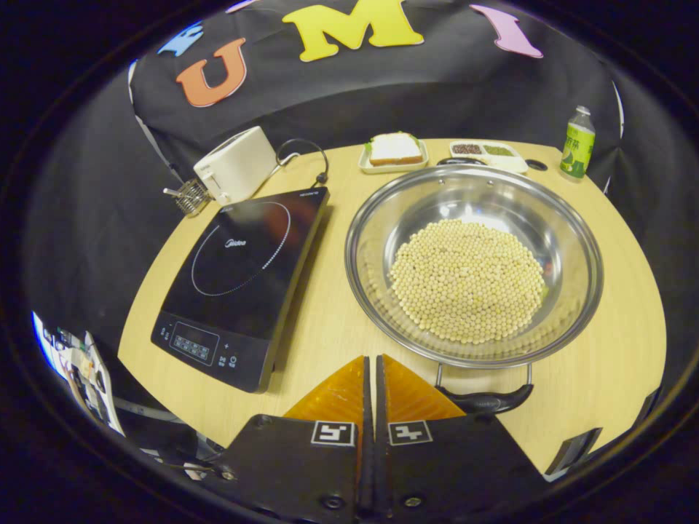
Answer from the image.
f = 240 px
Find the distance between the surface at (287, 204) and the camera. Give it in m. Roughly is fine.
0.38 m
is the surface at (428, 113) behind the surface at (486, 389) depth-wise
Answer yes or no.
Yes
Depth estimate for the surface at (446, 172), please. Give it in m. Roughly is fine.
0.29 m
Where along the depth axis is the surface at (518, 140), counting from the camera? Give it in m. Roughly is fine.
0.54 m
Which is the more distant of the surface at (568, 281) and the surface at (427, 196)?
The surface at (427, 196)
